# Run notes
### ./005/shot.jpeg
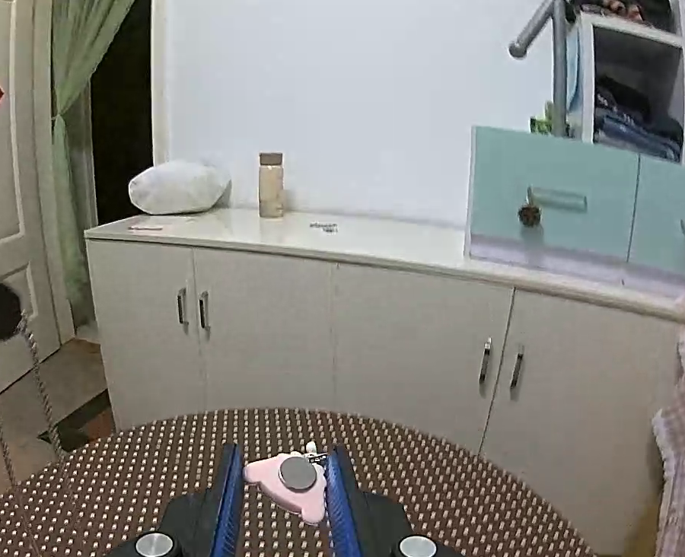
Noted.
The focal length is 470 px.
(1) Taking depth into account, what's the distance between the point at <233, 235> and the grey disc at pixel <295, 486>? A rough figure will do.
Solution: My estimate is 1.08 metres.
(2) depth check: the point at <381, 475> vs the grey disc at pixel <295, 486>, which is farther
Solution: My answer is the point at <381, 475>.
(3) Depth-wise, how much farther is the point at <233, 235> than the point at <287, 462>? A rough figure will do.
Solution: 1.03 metres behind.
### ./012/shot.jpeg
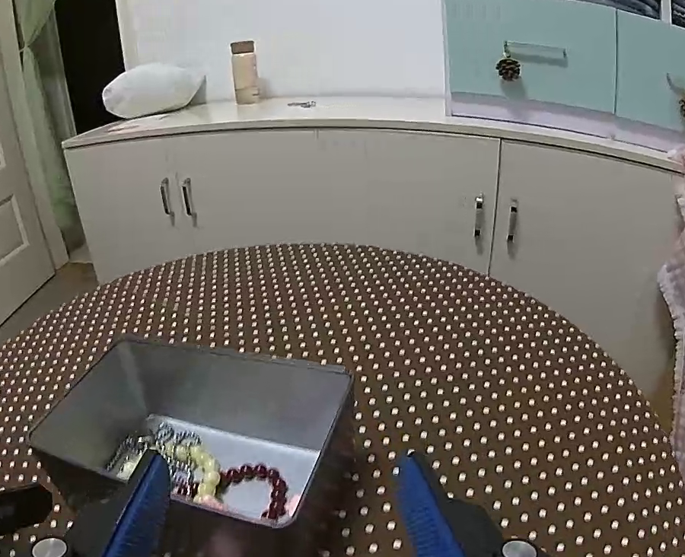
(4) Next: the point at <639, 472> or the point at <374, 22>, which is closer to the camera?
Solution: The point at <639, 472> is nearer.
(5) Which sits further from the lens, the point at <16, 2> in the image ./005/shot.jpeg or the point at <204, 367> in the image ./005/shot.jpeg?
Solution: That's the point at <16, 2> in the image ./005/shot.jpeg.
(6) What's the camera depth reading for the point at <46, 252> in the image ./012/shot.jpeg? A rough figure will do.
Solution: Somewhere near 2.05 metres.
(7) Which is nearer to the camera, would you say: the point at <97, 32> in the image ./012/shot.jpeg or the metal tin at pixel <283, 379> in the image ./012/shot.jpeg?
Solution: Looks like the metal tin at pixel <283, 379> in the image ./012/shot.jpeg.
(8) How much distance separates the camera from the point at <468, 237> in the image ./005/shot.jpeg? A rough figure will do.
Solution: It's roughly 1.01 metres from the lens.
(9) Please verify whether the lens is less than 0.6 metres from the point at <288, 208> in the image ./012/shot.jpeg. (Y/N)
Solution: N
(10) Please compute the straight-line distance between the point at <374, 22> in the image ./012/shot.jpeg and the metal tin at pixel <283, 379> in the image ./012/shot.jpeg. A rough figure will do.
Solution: Looks like 1.28 metres.
